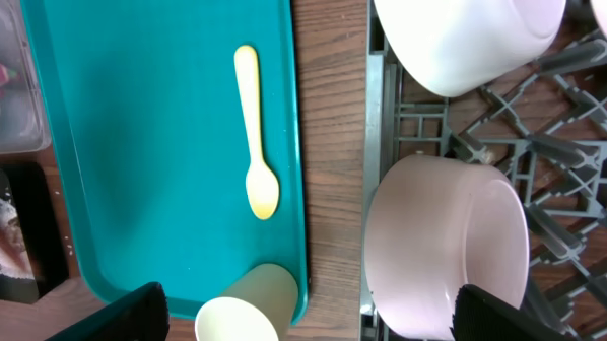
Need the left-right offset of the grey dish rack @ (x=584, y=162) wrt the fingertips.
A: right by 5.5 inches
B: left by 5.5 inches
A

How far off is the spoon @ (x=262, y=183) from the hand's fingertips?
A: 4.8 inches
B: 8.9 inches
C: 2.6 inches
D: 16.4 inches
B

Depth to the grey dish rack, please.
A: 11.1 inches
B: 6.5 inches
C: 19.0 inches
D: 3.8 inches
B

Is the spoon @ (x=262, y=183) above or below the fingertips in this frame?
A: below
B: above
B

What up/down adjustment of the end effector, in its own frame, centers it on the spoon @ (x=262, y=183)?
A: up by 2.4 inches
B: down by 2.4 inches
B

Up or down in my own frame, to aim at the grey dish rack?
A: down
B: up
B

